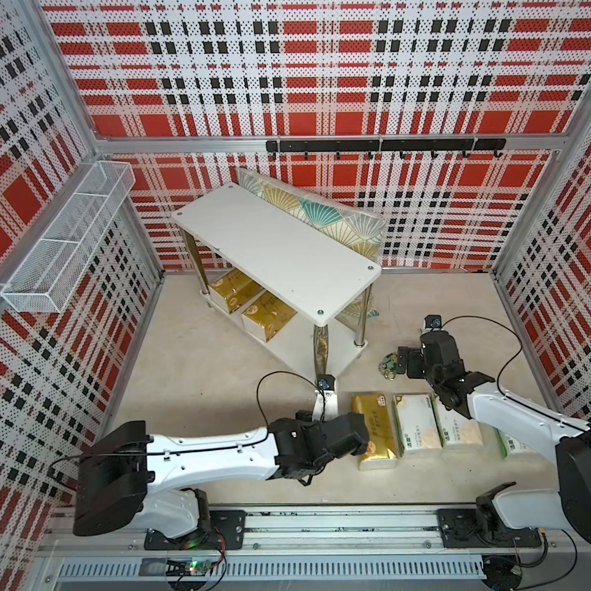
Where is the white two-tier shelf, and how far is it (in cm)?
(296, 292), 71.7 cm
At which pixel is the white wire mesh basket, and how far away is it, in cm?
(43, 281), 69.8 cm
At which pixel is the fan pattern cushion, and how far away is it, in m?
(364, 235), 0.811 m
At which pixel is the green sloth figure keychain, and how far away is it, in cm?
(388, 367), 98.1 cm
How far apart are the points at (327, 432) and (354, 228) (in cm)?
45.5
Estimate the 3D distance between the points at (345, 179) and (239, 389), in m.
0.657
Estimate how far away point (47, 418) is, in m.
0.762
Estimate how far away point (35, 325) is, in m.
0.733
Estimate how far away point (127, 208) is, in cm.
103.9
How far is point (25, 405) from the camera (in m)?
0.709
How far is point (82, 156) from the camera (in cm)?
89.1
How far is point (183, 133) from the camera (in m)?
0.906
